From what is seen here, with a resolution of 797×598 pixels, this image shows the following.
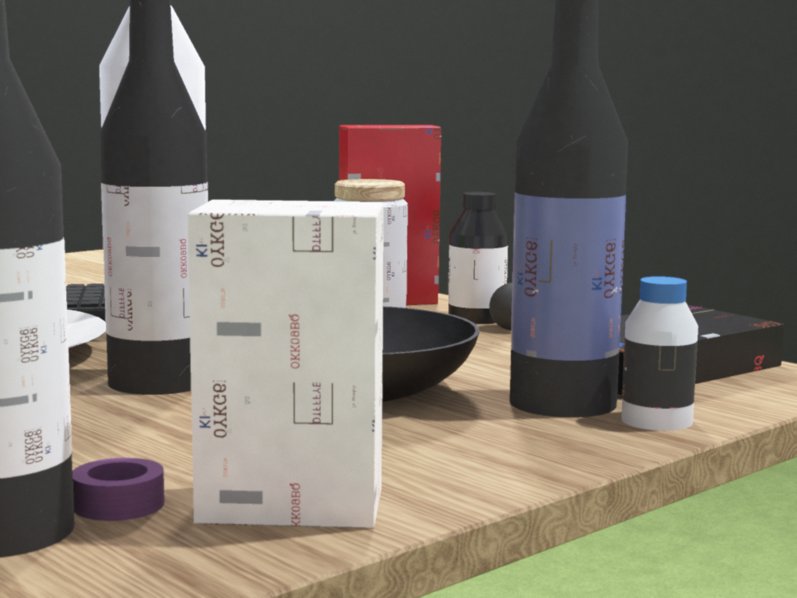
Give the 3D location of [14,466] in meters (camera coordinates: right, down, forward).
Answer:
(-0.184, 0.080, 0.611)

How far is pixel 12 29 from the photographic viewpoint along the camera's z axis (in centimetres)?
318.2

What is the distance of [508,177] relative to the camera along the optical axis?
142.21 inches

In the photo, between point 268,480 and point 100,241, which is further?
point 100,241

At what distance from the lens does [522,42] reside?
11.654ft

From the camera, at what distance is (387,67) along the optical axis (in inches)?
136.21

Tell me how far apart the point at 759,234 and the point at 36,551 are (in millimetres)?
3497

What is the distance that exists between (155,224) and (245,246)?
28.0 cm

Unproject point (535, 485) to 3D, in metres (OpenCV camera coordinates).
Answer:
(0.079, 0.107, 0.730)

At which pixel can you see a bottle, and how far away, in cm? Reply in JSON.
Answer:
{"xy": [660, 358], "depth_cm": 83.4}

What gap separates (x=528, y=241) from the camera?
2.836 feet

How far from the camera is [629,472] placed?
75.5 cm

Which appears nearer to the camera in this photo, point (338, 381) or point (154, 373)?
point (338, 381)

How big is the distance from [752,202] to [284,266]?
3405mm

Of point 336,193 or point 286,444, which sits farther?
point 336,193

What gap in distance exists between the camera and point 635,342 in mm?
842

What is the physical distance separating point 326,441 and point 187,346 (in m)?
0.298

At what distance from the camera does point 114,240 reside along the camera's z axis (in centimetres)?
90.8
